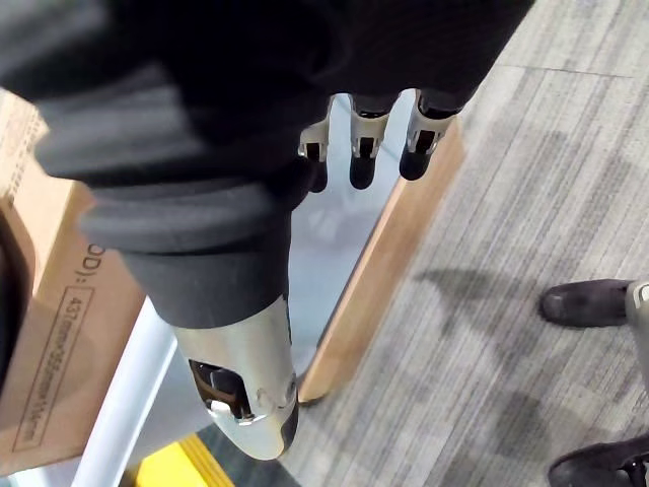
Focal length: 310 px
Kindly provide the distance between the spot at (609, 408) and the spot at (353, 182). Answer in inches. That's roughly 21.7 in.
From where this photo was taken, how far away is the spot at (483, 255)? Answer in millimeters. 559 mm, roughly.
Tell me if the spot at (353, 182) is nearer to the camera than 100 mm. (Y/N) N
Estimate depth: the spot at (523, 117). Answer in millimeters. It's about 554 mm away.
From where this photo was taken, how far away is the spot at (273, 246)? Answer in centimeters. The spot at (273, 246) sits about 6.2 cm away.
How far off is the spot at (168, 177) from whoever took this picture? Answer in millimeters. The depth is 49 mm.
